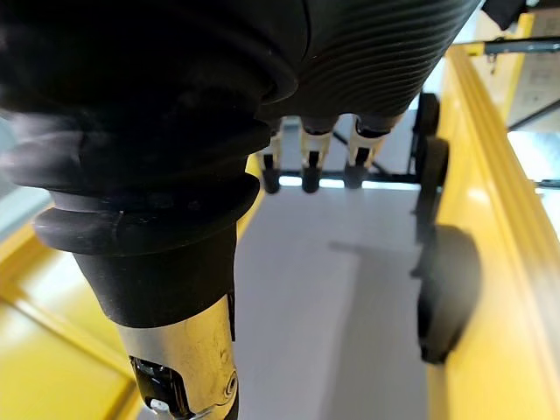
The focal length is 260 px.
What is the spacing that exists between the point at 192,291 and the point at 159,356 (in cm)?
2.9

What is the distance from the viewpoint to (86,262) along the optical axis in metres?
0.070

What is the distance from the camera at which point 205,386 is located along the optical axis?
0.325 ft

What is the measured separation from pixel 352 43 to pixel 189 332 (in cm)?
9.7

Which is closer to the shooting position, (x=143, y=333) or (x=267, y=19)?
(x=267, y=19)

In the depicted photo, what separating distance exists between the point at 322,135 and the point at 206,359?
4.89 inches

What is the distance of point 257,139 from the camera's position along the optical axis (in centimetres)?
6.8

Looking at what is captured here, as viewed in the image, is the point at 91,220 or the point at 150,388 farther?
the point at 150,388

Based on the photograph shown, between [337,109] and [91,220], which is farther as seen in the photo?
[337,109]

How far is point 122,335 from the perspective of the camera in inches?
3.53

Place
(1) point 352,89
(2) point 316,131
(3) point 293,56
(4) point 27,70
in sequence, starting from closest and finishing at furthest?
(4) point 27,70, (3) point 293,56, (1) point 352,89, (2) point 316,131

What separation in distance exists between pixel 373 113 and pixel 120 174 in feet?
0.285

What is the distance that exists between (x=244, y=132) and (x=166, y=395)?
96 millimetres

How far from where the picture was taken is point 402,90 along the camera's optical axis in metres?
0.086

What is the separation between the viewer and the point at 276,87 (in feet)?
0.217

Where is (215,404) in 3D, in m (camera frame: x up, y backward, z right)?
(-0.074, -0.106, -0.023)

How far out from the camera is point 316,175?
7.76 inches

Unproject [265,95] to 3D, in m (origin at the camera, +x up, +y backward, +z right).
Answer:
(0.033, -0.069, -0.002)

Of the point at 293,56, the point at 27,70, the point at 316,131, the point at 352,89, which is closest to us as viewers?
the point at 27,70

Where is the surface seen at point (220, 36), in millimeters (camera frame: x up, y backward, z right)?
(34, -48, -10)

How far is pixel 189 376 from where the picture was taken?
0.094 meters

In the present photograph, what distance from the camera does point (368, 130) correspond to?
5.08 inches
